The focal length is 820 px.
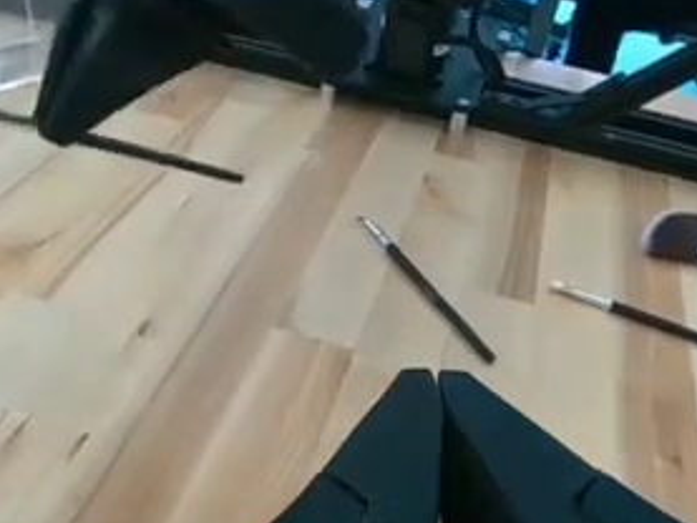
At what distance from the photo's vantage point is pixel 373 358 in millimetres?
413

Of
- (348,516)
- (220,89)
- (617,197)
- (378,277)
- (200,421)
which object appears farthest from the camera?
(220,89)

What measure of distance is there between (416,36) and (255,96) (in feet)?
0.435

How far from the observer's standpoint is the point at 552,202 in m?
0.567

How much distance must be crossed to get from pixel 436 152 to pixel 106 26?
344 mm

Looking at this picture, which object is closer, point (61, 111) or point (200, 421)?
point (61, 111)

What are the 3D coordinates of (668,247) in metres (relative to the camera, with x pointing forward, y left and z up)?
(0.529, -0.209, 0.009)

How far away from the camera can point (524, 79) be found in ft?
2.270

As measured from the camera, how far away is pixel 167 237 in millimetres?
471

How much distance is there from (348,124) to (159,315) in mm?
261

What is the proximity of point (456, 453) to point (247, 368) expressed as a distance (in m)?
0.317

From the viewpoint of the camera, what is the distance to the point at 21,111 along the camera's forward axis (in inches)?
22.20

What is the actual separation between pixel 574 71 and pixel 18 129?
485mm

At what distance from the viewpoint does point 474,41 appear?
2.160ft

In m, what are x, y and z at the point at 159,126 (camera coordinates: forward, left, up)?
(0.575, 0.132, 0.094)

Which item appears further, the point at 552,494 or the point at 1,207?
the point at 1,207

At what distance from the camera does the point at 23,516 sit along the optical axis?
1.023 ft

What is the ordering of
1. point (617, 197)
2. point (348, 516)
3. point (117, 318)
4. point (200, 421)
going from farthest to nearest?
point (617, 197)
point (117, 318)
point (200, 421)
point (348, 516)

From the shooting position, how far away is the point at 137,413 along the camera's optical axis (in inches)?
14.24

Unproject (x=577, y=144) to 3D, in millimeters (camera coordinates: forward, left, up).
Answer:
(635, -179, 91)

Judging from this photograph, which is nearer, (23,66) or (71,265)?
(71,265)

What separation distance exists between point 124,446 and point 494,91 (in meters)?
0.431

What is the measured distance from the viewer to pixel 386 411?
0.299ft
